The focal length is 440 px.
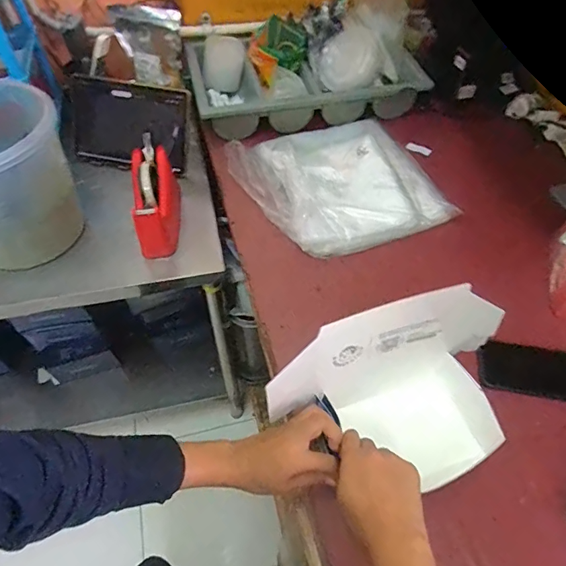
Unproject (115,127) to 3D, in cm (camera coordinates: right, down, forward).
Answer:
(-37.4, -34.8, 99.0)

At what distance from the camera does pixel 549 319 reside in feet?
2.325

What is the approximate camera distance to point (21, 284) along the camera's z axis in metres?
0.809

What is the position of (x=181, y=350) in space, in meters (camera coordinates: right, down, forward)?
(-0.310, 0.207, 1.355)

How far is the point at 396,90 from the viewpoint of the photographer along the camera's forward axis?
958mm

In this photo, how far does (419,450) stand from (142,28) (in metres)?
0.956

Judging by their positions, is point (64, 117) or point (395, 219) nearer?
point (395, 219)

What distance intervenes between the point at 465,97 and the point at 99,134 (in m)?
0.836

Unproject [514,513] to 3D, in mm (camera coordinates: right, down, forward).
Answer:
(284, 283, 543)

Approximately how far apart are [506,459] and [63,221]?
0.789 m

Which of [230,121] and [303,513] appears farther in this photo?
[230,121]

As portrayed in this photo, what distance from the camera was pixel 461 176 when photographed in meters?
0.929

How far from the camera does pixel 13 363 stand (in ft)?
4.224

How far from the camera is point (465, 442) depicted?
19.43 inches

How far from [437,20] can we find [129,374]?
1.252 metres

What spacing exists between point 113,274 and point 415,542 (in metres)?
0.635

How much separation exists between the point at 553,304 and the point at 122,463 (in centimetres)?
66.5

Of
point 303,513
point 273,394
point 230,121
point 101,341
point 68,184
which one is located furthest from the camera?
point 101,341

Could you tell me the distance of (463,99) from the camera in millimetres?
1049

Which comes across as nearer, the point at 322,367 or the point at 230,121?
the point at 322,367

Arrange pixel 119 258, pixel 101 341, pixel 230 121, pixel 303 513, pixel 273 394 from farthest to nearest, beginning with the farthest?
pixel 101 341, pixel 230 121, pixel 119 258, pixel 303 513, pixel 273 394

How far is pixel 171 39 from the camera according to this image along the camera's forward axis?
950mm

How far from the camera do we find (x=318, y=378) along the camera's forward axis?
1.630 feet
